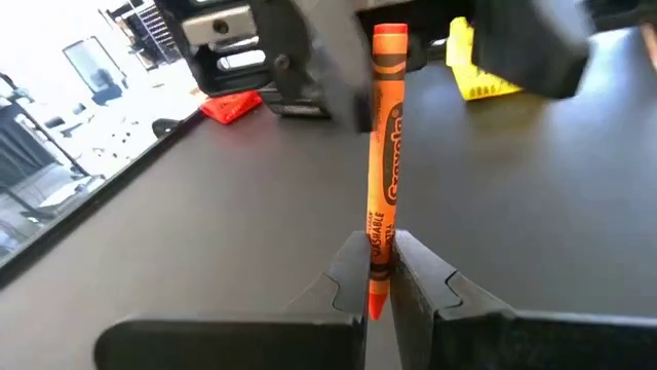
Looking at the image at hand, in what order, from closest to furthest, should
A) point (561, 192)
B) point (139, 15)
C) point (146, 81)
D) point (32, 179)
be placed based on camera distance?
point (561, 192), point (139, 15), point (32, 179), point (146, 81)

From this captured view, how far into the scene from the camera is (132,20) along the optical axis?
2204 mm

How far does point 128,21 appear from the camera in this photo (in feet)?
7.334

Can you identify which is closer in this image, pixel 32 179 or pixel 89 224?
pixel 89 224

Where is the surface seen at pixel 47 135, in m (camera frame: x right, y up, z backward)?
(-2.925, 0.546, -3.387)

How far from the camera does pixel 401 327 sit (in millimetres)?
69

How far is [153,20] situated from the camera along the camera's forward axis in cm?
208.7

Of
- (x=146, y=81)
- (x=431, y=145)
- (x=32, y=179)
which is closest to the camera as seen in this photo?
(x=431, y=145)

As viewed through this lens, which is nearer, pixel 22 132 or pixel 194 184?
pixel 194 184

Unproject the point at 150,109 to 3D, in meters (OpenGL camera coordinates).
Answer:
(-2.316, 1.006, -4.222)

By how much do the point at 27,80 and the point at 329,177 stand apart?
436.9 cm

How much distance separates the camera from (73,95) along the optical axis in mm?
3630

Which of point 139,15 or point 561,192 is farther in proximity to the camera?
point 139,15

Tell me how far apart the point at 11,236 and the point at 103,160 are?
117.9cm

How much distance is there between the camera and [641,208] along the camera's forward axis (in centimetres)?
21.7

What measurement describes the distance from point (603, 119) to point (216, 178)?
0.445m

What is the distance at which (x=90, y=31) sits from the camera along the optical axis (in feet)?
12.161

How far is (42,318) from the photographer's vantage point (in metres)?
0.359

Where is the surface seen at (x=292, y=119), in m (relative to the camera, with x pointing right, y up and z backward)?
(-0.064, 0.110, -0.537)

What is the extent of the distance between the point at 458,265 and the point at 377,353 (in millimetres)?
82

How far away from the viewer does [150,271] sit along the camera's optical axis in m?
0.355

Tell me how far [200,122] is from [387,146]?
0.680 m

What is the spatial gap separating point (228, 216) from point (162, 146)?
13.70 inches
